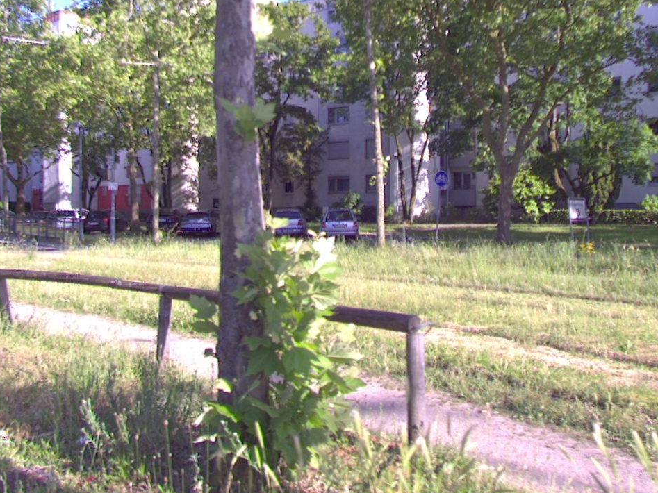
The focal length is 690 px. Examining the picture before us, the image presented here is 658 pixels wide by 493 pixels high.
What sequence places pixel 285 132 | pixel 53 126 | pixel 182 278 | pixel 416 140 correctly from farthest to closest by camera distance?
pixel 285 132
pixel 416 140
pixel 53 126
pixel 182 278

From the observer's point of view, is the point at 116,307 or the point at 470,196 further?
the point at 470,196

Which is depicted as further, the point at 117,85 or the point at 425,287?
the point at 117,85

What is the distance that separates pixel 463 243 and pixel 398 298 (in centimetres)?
1809

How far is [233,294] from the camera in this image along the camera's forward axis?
11278mm

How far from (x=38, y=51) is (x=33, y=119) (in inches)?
607

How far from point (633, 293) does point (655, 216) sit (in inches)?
1192

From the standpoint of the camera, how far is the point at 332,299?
1001 centimetres

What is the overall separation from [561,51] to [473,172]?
26.7m

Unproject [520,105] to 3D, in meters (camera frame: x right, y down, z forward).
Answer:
(8.44, -6.02, 30.05)

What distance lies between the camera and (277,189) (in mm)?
59947

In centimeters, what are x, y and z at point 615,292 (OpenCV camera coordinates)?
(447, 70, 1078)

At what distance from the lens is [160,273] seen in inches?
552

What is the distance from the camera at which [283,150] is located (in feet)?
172

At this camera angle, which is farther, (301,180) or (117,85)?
(301,180)

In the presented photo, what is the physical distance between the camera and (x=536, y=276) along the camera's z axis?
1213 centimetres

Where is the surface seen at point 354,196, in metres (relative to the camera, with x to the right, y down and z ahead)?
(1.88, -3.44, 49.40)

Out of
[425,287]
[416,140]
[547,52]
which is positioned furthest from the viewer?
[416,140]

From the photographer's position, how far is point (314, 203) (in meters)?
55.7

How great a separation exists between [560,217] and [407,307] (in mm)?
33879

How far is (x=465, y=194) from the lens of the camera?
49642 mm

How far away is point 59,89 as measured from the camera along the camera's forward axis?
36.2 meters

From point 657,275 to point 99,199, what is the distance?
227ft
